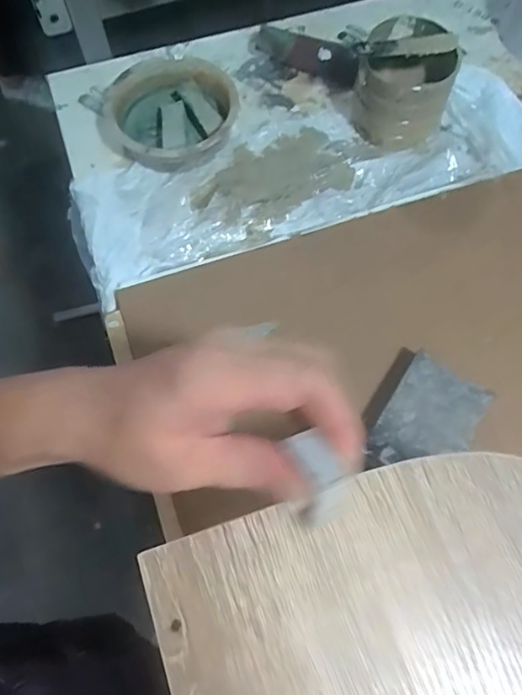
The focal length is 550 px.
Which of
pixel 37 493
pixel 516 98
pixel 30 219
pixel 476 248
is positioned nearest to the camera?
pixel 476 248

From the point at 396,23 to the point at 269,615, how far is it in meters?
0.53

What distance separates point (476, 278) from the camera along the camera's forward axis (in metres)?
0.51

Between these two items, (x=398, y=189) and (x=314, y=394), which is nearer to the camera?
(x=314, y=394)

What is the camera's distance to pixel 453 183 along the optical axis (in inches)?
20.90

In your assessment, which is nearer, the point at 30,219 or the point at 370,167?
the point at 370,167

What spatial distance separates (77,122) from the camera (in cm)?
57.8

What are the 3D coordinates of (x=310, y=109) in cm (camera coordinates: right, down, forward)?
(5.2, -25.1, 57.9)

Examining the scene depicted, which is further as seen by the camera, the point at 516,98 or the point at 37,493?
the point at 37,493

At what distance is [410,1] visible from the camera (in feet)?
2.06

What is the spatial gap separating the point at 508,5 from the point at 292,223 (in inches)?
14.39

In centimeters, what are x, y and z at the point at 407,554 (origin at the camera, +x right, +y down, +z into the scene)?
(6.4, 9.1, 24.1)

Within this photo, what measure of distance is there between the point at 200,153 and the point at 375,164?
0.567 ft

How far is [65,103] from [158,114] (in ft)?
0.34

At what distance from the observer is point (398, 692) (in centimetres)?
22.2

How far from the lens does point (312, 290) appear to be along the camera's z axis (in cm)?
46.5

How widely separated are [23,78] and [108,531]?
1.32m

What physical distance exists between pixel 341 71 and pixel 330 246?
0.24 meters

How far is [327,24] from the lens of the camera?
2.102ft

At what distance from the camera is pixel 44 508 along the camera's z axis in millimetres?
1256

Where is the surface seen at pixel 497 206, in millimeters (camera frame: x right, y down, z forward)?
(219, -131, 510)

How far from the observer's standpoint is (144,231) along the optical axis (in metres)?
0.52

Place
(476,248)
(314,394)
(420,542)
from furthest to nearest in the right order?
1. (476,248)
2. (420,542)
3. (314,394)
